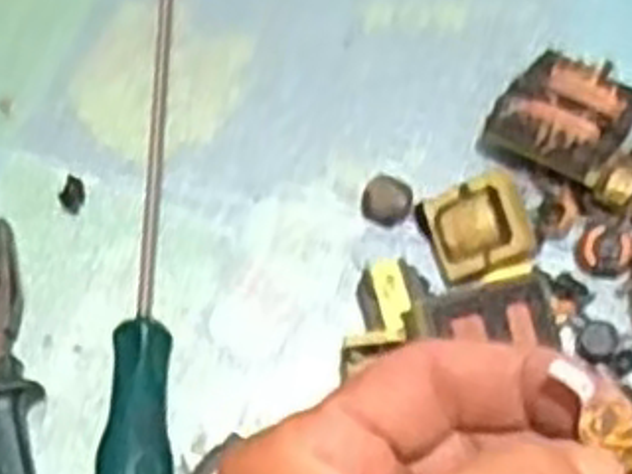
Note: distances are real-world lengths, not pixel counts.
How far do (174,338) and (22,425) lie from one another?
71 mm

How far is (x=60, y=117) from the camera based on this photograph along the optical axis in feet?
1.790

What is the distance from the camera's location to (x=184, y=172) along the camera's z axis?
20.92 inches

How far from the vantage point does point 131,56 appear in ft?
1.834

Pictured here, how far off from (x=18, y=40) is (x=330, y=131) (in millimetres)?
152

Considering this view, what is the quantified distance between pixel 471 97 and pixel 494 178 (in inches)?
2.26

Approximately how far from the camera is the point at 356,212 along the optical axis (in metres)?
0.525

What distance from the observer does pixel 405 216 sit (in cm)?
52.0

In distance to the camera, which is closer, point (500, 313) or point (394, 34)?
point (500, 313)

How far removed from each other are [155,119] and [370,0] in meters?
0.113

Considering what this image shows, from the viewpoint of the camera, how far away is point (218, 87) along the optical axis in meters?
0.552

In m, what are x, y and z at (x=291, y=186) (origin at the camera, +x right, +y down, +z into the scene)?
(-0.011, -0.021, 0.531)

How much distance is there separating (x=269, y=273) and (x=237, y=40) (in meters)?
0.116

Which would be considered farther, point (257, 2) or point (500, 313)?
point (257, 2)

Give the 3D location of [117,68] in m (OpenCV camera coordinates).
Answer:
(-0.090, -0.077, 0.557)

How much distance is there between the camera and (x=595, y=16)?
56.0 centimetres

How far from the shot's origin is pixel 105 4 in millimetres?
574

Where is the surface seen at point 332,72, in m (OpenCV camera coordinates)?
(0.007, -0.073, 0.556)

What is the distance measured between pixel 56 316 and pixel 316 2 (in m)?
0.188

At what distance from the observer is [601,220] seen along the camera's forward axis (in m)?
0.510
